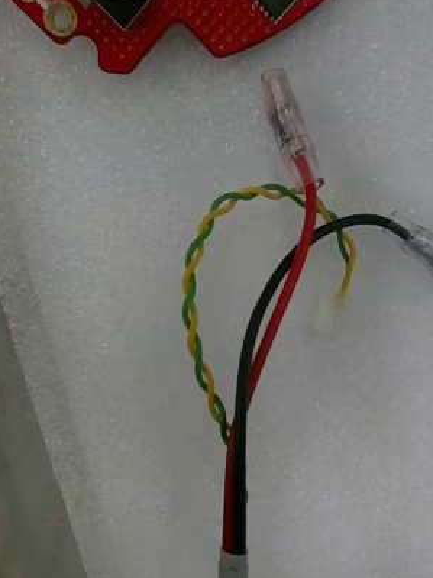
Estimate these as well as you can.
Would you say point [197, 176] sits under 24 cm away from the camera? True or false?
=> true
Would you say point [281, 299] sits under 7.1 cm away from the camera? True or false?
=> false
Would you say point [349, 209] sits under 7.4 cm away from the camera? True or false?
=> false
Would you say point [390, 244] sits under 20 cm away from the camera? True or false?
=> true
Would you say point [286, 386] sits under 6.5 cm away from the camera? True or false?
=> false
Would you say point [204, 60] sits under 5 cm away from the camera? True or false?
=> false
